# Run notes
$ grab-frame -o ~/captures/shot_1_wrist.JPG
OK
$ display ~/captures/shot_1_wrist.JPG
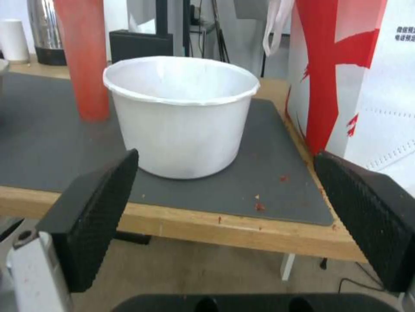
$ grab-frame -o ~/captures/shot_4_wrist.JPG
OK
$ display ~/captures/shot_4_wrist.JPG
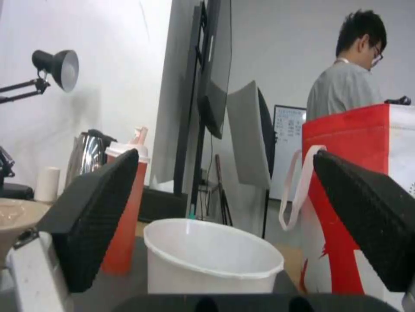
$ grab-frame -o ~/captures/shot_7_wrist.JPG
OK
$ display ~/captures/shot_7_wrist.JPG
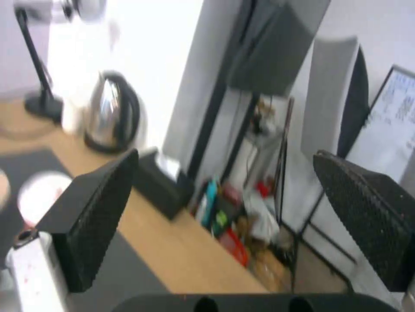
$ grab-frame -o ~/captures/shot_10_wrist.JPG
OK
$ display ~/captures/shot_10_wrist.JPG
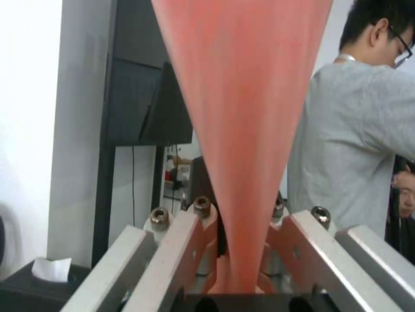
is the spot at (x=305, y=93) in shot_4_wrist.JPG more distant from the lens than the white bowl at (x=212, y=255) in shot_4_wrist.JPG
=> Yep
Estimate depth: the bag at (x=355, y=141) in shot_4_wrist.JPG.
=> 0.318 metres
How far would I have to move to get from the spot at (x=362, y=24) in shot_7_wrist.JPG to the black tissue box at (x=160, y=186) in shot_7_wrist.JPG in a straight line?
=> 2.582 metres
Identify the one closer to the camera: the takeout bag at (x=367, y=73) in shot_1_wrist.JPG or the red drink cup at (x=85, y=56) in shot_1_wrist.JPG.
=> The takeout bag
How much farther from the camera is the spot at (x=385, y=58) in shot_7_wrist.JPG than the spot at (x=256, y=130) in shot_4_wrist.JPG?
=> 0.375 metres
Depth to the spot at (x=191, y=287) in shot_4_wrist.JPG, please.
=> 0.239 metres
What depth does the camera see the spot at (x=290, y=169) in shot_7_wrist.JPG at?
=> 3.022 metres
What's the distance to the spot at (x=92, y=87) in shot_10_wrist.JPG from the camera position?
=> 0.767 metres
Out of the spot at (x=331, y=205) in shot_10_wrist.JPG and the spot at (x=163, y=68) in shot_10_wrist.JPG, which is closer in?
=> The spot at (x=331, y=205) in shot_10_wrist.JPG
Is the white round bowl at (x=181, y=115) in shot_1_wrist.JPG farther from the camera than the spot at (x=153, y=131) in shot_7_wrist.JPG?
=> Nope
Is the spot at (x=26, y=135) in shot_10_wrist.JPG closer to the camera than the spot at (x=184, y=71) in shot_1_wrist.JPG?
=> Nope
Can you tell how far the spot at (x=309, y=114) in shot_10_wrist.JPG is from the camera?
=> 0.740 metres
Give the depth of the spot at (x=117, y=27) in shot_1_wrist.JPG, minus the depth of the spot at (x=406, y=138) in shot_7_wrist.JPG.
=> -1.026 metres
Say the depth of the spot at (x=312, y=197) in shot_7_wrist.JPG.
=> 2.894 metres
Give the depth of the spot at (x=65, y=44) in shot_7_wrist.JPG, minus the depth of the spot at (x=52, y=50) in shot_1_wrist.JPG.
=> 0.373 metres
